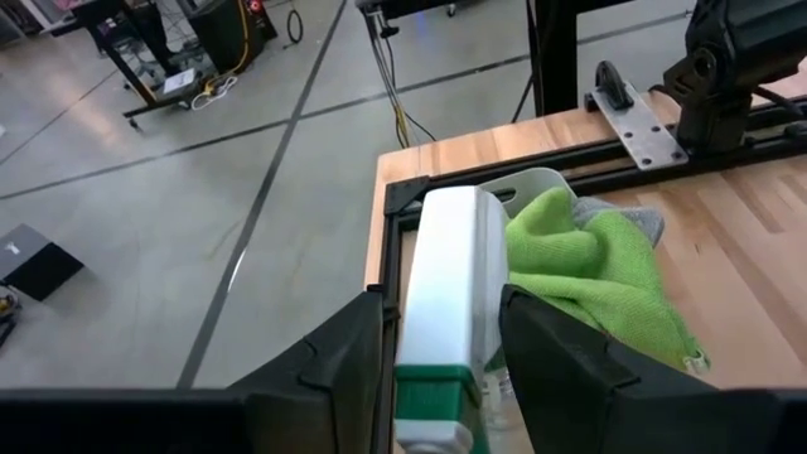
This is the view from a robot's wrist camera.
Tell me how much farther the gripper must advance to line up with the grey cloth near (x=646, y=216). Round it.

20 centimeters.

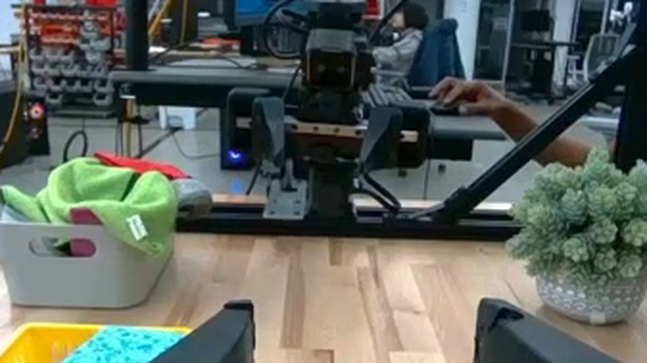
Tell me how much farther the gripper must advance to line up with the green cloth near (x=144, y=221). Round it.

39 centimeters.

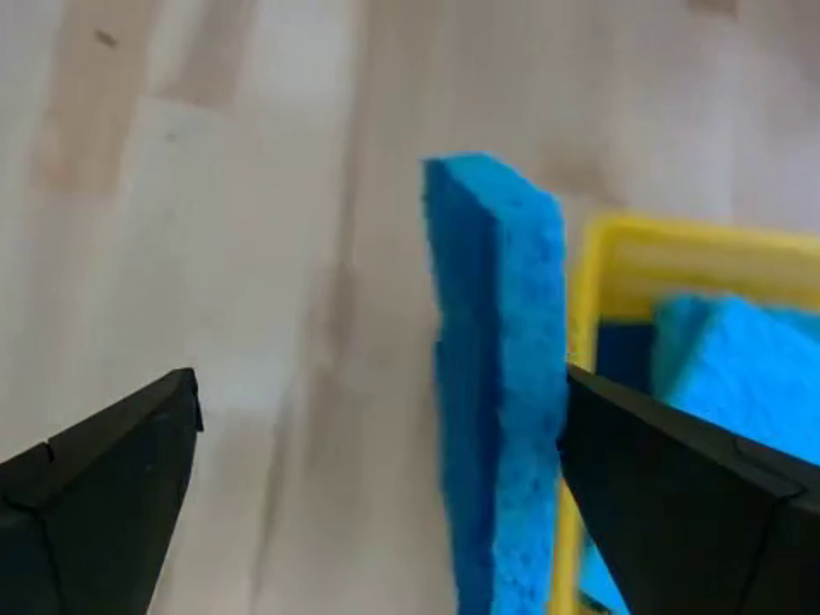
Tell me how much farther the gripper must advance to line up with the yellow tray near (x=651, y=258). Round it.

8 centimeters.

